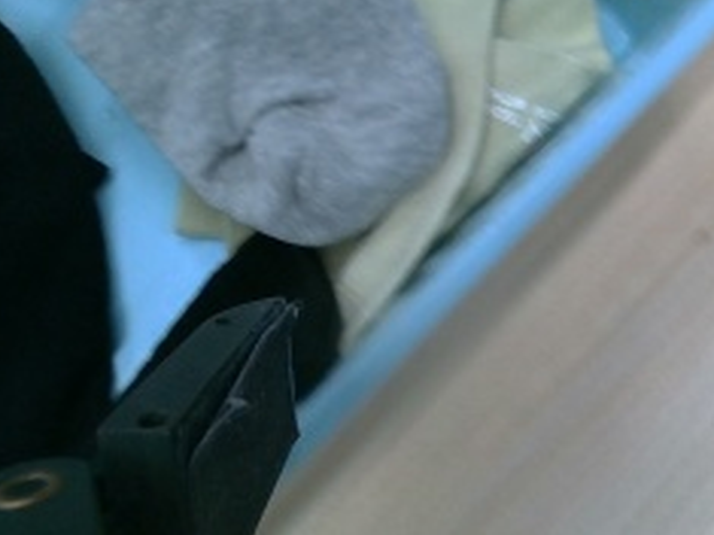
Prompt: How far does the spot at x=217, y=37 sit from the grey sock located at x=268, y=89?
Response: It's about 18 mm.

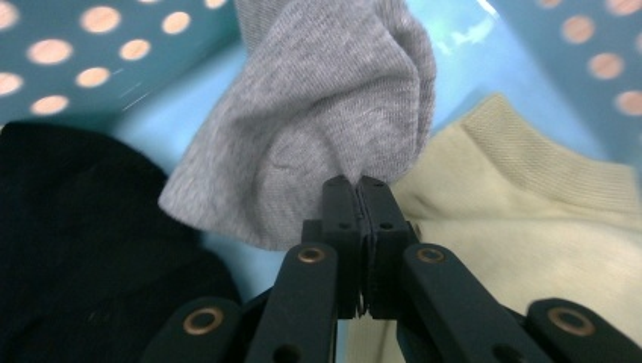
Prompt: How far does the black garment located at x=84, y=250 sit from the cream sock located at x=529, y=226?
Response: It's about 142 mm.

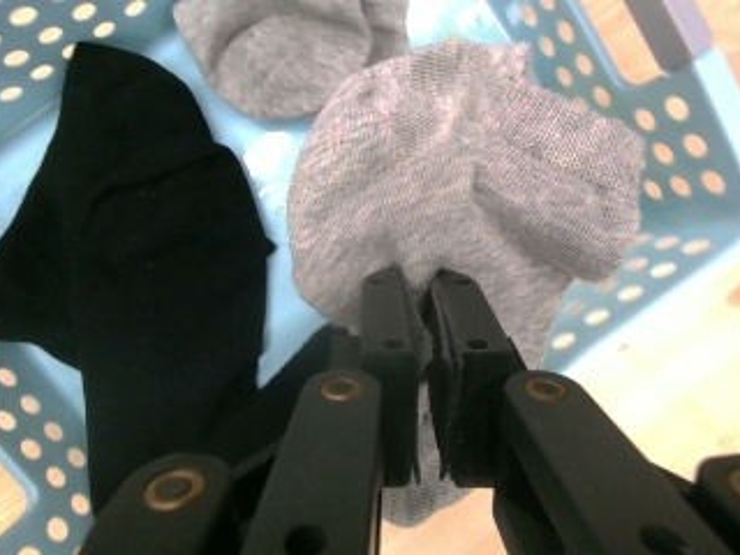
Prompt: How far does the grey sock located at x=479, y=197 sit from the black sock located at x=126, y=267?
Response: It's about 165 mm.

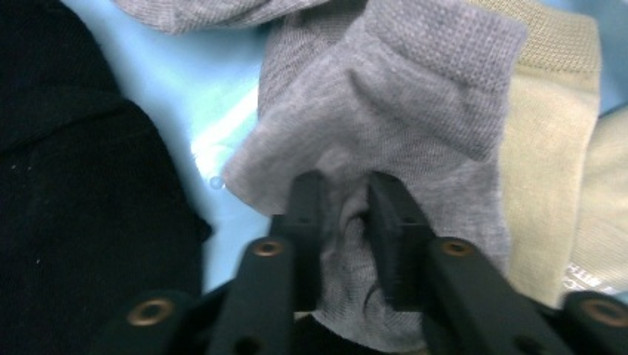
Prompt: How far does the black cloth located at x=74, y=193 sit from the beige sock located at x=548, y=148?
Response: It's about 143 mm.

